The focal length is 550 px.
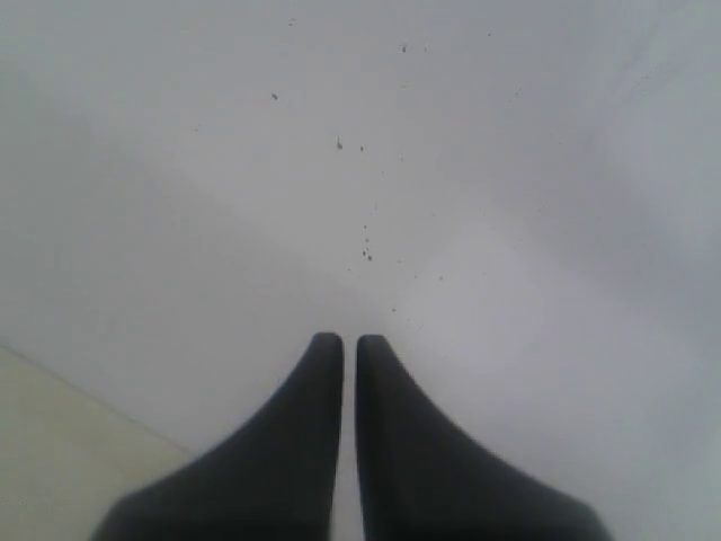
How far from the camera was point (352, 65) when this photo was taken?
0.623m

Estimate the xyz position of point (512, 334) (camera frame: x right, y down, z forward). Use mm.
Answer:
(187, 108, 676)

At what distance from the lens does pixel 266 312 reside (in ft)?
2.107

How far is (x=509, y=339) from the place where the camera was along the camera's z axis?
677 mm

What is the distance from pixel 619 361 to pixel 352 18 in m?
0.521

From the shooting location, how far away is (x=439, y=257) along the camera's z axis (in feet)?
2.153

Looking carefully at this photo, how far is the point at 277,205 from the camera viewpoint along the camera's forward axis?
0.628 m

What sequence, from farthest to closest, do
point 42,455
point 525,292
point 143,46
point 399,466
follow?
point 525,292 → point 143,46 → point 42,455 → point 399,466

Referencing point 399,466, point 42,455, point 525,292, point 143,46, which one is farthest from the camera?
point 525,292

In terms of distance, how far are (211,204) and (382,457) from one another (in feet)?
1.894

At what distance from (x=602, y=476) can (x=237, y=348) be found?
0.490 meters

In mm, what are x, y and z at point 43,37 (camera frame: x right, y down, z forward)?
(-328, -216, 584)

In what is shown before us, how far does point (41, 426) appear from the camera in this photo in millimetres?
540

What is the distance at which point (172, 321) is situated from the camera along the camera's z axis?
633 mm

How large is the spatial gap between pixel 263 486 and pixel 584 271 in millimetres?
680

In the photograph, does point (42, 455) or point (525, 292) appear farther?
point (525, 292)

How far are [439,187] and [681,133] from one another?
30.1cm

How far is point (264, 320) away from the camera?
0.643 metres

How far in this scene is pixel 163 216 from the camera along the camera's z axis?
2.020 ft

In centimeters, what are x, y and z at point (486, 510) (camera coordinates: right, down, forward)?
(1.3, 2.6, 5.5)

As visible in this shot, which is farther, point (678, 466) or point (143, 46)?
point (678, 466)

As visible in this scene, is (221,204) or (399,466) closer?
(399,466)
